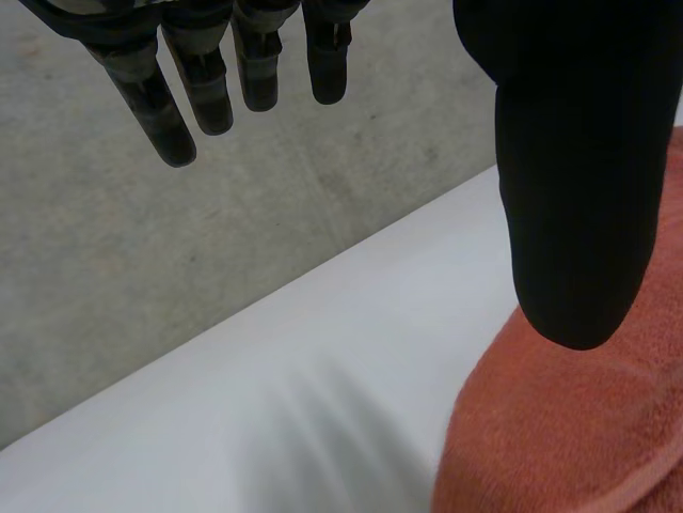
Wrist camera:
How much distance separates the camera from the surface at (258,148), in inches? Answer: About 23.6 inches
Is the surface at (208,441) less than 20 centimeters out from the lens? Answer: No
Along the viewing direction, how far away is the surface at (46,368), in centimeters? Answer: About 53.7 centimeters
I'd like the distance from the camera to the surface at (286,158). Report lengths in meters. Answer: About 0.617 meters
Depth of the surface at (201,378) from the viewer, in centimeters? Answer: About 45.9 centimeters
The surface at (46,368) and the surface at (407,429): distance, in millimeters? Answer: About 504 millimeters
